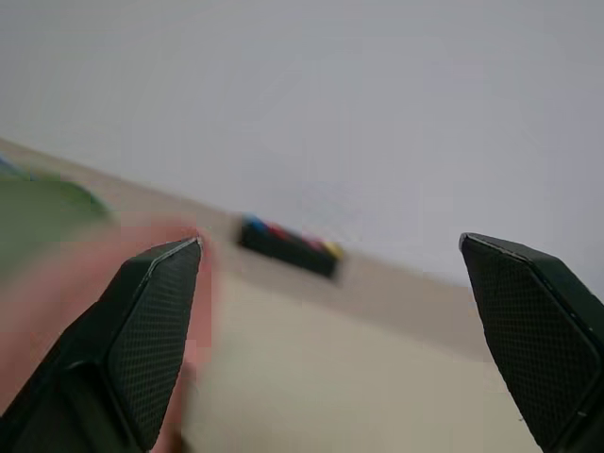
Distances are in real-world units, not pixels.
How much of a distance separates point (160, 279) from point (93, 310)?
0.047ft

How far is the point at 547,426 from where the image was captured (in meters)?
0.067

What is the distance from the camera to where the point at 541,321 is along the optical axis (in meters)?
0.068

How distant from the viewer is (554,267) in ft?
0.234

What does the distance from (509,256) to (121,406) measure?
0.259ft

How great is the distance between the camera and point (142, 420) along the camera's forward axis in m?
0.066

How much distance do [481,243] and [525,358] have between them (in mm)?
28

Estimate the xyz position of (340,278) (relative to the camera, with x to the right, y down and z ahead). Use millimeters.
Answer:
(64, 82, 573)

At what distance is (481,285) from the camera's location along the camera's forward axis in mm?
92

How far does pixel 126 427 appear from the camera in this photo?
0.205 ft

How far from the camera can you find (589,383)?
0.197 ft

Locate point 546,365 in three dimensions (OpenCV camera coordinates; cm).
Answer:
(4.5, 2.5, 6.7)

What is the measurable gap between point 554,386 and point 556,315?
13 mm

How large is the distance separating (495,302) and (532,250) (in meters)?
0.014

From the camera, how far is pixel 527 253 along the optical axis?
0.077 meters

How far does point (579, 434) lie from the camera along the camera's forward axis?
0.204 feet

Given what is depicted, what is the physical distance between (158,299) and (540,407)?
0.075 meters

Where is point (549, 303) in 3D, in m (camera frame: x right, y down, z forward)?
(0.045, 0.014, 0.066)
